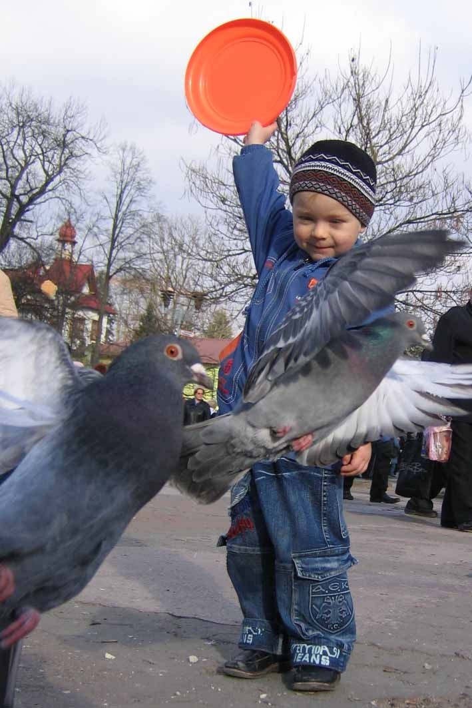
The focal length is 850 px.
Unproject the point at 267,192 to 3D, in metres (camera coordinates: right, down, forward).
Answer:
(0.13, -0.69, 3.62)

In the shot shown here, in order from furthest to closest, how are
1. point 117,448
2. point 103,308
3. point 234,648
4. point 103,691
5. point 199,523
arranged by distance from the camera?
point 103,308 > point 199,523 > point 234,648 > point 103,691 > point 117,448

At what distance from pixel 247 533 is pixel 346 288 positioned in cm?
135

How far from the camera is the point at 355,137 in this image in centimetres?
1848

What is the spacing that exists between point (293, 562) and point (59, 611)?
1461mm

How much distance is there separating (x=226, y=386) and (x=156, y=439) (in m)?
1.25

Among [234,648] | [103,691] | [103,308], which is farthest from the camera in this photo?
[103,308]

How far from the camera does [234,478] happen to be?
9.53 feet

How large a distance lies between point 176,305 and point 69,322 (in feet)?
60.2

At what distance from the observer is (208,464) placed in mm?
2801

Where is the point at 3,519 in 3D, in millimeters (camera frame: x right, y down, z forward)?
(-573, 409, 2098)

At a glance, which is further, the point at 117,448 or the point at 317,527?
the point at 317,527

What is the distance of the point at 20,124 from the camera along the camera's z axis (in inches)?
1421

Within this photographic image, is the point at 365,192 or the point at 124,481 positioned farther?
the point at 365,192

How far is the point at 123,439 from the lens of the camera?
6.96 ft

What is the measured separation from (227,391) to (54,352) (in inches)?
40.1

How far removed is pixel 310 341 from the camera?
8.30 feet

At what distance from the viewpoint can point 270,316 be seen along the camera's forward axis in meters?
3.30

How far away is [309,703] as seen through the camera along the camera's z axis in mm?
3072

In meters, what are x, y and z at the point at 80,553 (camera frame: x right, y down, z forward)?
(-0.39, 0.50, 2.15)

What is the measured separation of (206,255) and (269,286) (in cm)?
1606

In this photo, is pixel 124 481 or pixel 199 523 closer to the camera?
pixel 124 481

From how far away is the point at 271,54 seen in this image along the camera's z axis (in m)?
3.79
